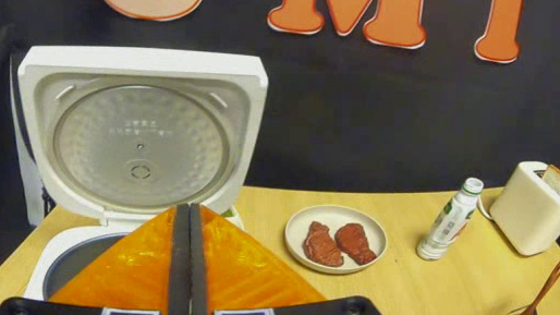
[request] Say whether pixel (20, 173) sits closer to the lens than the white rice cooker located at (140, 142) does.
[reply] No
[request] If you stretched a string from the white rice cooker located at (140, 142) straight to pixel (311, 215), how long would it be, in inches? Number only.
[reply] 19.2
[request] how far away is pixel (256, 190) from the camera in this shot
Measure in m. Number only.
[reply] 0.842
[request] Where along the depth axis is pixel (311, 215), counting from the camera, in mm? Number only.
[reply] 758
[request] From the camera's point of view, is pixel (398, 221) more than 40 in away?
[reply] No
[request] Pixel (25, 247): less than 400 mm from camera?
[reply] No
